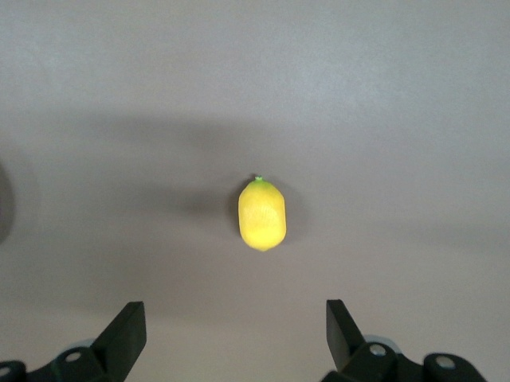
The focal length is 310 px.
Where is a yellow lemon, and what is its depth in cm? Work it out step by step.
Position in the image: (263, 226)
Opposite edges: (259, 176), (264, 250)
Size in pixels = √((264 - 259)² + (250 - 176)²) = 74 px
Actual size ≈ 8.8 cm
Distance from the camera = focal length × actual size / size in pixels = 310 × 8.8 / 74 = 36.9 cm
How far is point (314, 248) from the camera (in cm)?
42.0
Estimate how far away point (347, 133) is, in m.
0.375
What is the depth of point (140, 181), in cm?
40.2
